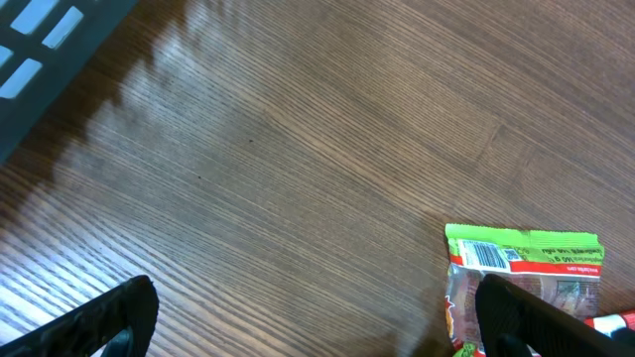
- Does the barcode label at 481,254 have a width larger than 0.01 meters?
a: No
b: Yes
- b
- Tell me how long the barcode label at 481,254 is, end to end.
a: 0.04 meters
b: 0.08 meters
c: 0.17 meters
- a
